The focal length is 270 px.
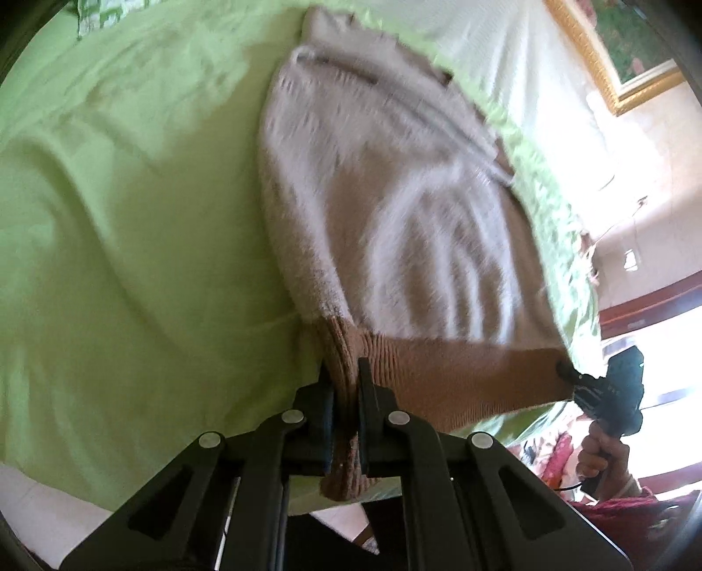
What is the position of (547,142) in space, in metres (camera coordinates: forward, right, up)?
(0.567, 0.622, 0.465)

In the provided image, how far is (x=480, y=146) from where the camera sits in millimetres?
403

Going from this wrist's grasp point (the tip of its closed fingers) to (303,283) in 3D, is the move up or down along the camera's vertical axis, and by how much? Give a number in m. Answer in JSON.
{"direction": "up", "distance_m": 0.039}

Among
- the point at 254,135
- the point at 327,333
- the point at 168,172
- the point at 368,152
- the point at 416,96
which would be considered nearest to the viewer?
the point at 327,333

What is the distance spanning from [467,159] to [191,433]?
18.84 inches

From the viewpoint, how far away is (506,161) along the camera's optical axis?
1.484 feet

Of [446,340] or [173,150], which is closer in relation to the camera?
[173,150]

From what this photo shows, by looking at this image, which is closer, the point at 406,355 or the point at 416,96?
the point at 406,355

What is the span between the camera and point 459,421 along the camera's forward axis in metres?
0.178

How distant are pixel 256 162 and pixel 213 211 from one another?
0.178ft

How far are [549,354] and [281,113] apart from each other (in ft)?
1.317

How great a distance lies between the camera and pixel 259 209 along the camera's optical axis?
0.166 m

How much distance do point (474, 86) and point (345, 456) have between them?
0.741m

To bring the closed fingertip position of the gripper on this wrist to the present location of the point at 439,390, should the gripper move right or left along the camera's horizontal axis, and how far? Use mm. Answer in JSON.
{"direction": "right", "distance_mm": 68}

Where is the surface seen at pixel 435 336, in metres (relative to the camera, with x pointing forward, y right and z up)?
(0.211, 0.072, -0.035)

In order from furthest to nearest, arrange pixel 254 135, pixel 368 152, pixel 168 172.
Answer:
pixel 368 152 > pixel 254 135 > pixel 168 172

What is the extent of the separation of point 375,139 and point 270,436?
28.0 centimetres

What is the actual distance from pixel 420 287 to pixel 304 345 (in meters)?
0.117

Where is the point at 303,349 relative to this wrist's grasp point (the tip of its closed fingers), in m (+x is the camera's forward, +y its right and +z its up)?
(0.014, -0.023, 0.004)

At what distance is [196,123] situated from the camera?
0.155 metres

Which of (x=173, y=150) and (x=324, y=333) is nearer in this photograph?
(x=324, y=333)

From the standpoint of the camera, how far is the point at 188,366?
0.393 feet

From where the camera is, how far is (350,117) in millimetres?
243

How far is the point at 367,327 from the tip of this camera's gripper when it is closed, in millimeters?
53

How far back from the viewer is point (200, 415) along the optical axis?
0.115 metres

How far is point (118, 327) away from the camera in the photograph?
0.104 m

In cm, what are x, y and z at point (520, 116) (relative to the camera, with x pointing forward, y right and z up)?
(51.9, 48.5, 49.2)
